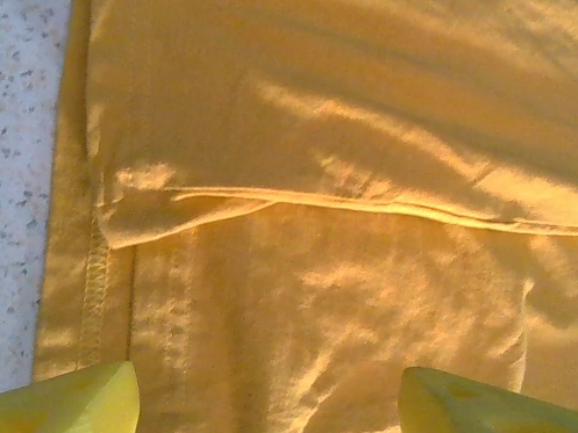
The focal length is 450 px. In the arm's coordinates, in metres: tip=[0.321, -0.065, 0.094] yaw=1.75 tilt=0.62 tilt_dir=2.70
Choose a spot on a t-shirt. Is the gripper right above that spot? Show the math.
T-shirt: pixel (355, 166)
Going straight down, the gripper lands at: (186, 318)
Offset right in the picture ≈ 0.063 m
Offset up in the picture ≈ 0.059 m
Picture right, in the arm's axes = (cos(yaw), sin(yaw)) = (cos(1.75), sin(1.75)) = (-0.178, 0.984)
Picture up, in the arm's axes = (-sin(yaw), cos(yaw)) = (-0.984, -0.178)
Move = offset right * picture right + offset up * picture up = 0.063 * (-0.178, 0.984) + 0.059 * (-0.984, -0.178) = (-0.069, 0.051) m
New position = tip + move = (0.321, -0.065) + (-0.069, 0.051) = (0.252, -0.014) m
Distance to move = sqrt((-0.069)^2 + 0.051^2) = 0.086 m
Lined up (within 0.02 m)? 0.086 >= 0.02, so no
